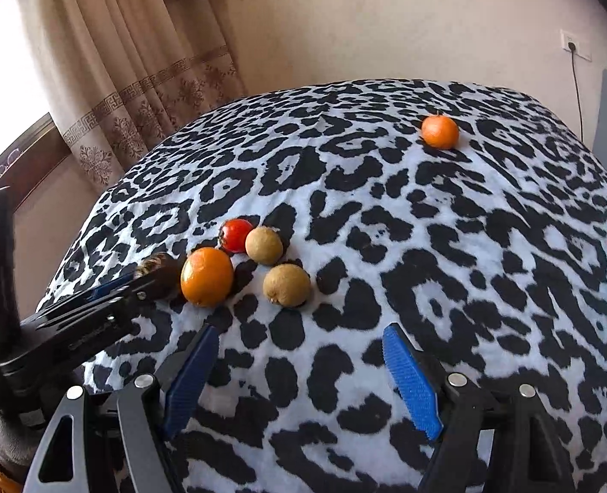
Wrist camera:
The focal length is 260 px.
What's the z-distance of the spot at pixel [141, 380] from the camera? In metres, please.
Approx. 0.066 metres
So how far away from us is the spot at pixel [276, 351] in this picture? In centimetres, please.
Approx. 14.6 centimetres
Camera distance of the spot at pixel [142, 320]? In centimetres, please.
Approx. 18.3 centimetres
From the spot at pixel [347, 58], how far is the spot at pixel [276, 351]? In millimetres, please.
Approx. 1121 millimetres
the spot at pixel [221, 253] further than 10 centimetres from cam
Yes
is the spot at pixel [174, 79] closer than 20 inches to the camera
No
